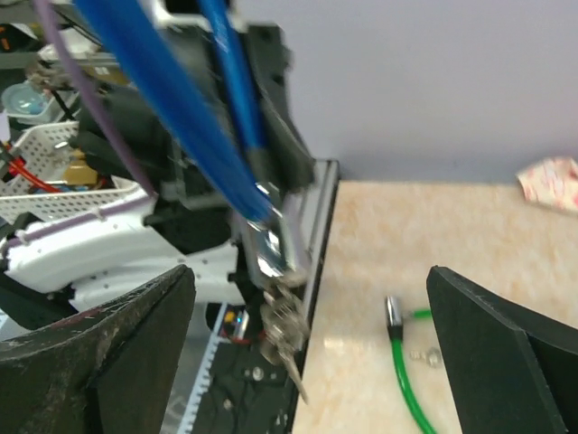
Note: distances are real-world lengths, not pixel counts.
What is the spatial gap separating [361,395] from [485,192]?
379mm

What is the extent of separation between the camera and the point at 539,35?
0.476 meters

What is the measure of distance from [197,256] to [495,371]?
37.9 cm

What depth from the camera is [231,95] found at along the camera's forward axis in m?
0.194

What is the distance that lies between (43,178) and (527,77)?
894 mm

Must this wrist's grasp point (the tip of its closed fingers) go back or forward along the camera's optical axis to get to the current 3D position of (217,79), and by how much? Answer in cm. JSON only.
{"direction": "forward", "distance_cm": 5.6}

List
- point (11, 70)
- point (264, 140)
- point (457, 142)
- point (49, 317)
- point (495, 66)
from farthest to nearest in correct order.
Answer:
point (11, 70), point (457, 142), point (495, 66), point (49, 317), point (264, 140)

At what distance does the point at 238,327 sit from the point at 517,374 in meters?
0.493

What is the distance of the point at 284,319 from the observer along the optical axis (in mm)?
161

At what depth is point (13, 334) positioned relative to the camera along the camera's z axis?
2.015ft

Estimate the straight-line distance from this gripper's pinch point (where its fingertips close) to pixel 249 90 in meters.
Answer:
0.102

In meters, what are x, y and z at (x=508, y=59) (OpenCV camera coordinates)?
(0.302, -0.217, 0.509)

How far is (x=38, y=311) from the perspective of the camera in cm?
43.9

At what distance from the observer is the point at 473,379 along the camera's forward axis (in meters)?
0.104

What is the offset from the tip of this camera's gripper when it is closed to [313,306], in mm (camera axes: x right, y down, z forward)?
(27, 108, 414)

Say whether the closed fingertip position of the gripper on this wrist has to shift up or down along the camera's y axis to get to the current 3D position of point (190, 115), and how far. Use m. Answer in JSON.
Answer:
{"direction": "up", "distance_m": 0.048}

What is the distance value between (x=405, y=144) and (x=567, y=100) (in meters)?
0.245

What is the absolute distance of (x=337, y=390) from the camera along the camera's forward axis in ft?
1.543

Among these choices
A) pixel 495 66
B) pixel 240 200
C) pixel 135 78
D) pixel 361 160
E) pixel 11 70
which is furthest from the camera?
pixel 11 70

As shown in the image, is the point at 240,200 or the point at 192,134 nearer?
the point at 192,134

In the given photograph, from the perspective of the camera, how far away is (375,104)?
0.615 metres

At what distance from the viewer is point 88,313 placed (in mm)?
101

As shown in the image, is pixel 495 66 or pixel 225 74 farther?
pixel 495 66

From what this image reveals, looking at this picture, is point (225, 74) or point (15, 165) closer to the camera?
point (225, 74)

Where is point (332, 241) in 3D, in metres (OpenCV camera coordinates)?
(0.070, 0.039, 0.615)

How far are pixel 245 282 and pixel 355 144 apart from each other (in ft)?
1.187

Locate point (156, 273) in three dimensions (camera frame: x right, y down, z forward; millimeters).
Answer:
(-143, 62, 440)
